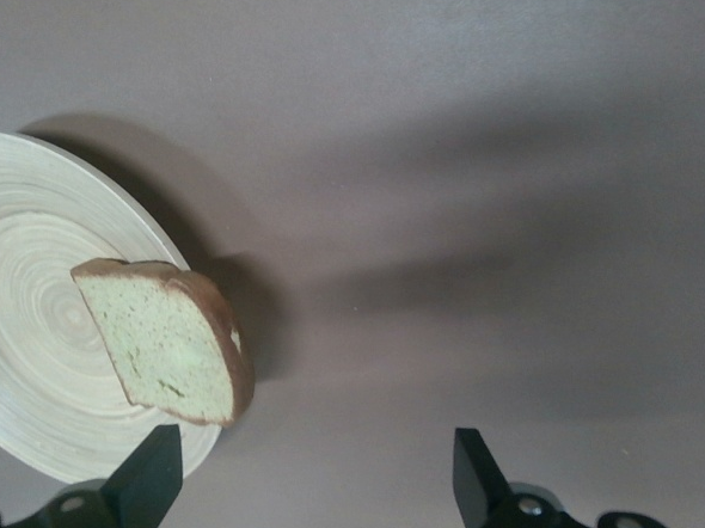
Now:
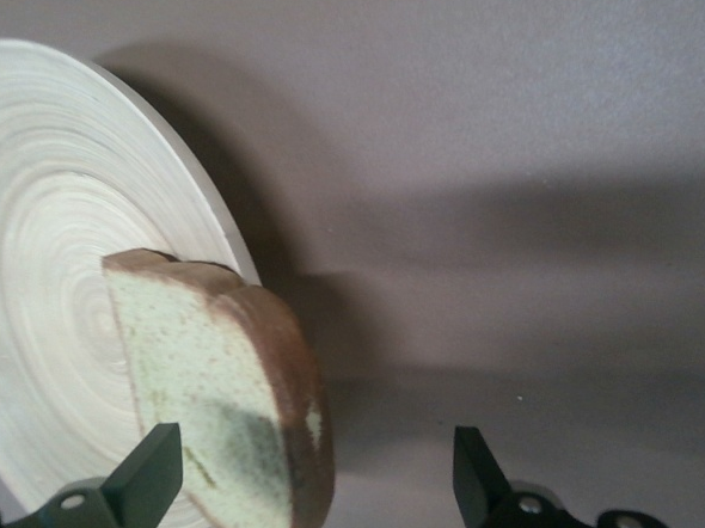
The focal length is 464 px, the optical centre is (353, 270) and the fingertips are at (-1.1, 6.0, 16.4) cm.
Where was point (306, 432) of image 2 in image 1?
[232, 343]
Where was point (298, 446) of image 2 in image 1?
[229, 351]
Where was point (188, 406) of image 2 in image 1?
[157, 351]
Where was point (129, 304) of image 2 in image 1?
[100, 296]
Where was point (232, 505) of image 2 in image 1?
[197, 401]
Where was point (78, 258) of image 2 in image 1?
[42, 272]
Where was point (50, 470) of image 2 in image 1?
[47, 435]
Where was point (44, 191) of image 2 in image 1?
[6, 227]
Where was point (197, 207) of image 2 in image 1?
[137, 225]
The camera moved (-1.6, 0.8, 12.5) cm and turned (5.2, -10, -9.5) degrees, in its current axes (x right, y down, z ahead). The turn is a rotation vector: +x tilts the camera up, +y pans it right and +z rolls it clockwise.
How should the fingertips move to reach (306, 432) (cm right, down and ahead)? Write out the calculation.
In image 1: (232, 343)
Lens distortion: small
With the camera's turn undone = (232, 343) rotated by (-5.2, 10, 9.5) degrees = (300, 370)
Disparity in y = 370 − 432 = -62 px
Pixels from centre = 370 − 270 = 100 px
Depth = (focal length × move down − pixels from centre × move ahead) ÷ disparity = (464 × 0.8 − 100 × 12.5) ÷ (-62) = (371.2 − 1250) ÷ (-62) = -878.8 ÷ (-62) = 14.2 cm
Right of the camera = (x − centre x) × depth ÷ focal length = (306 − 353) × 14.2 ÷ 464 = -1.4 cm
Down from the camera = (y − centre y) × depth ÷ focal length = (432 − 270) × 14.2 ÷ 464 = 5.0 cm
Offset = (right, down, depth) − fingertips = (-1.4, 5.0, 14.2) − (-1.1, 6.0, 16.4) = (-0.3, -1.0, -2.2) cm
Between the fingers? maybe
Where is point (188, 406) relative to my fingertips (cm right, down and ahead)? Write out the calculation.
In image 1: (157, 351)
Lens distortion: small
With the camera's turn undone = (157, 351) rotated by (-5.2, 10, 9.5) degrees = (231, 363)
Disparity in x = 231 − 188 = 43 px
Pixels from centre = 231 − 353 = -122 px
Depth = (focal length × move right − pixels from centre × move ahead) ÷ disparity = (464 × (-1.6) − (-122) × 12.5) ÷ 43 = (-742.4 − (-1525)) ÷ 43 = 782.6 ÷ 43 = 18.2 cm
Right of the camera = (x − centre x) × depth ÷ focal length = (188 − 353) × 18.2 ÷ 464 = -6.5 cm
Down from the camera = (y − centre y) × depth ÷ focal length = (406 − 270) × 18.2 ÷ 464 = 5.3 cm
Offset = (right, down, depth) − fingertips = (-6.5, 5.3, 18.2) − (-1.1, 6.0, 16.4) = (-5.4, -0.7, 1.8) cm
Between the fingers? no
